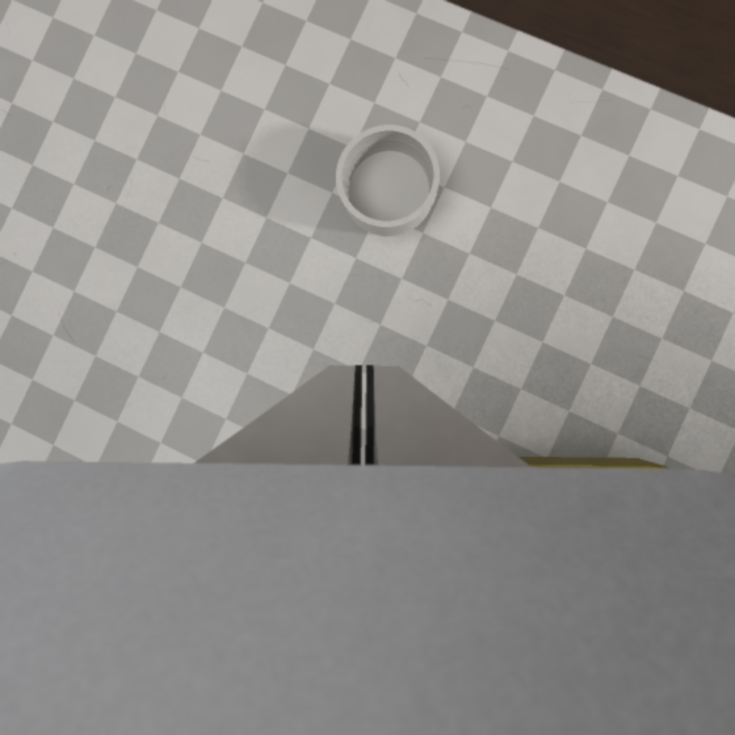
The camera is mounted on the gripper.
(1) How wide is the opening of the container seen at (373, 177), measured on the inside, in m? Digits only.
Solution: 0.046
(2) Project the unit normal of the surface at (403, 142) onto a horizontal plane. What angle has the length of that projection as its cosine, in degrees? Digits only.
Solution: 4
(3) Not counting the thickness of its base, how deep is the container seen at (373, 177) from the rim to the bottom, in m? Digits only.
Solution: 0.021
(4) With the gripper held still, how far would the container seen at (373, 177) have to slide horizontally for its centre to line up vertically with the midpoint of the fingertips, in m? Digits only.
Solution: 0.108
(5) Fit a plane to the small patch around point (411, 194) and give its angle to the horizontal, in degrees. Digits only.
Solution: 0
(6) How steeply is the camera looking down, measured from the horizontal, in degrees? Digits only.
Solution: 85
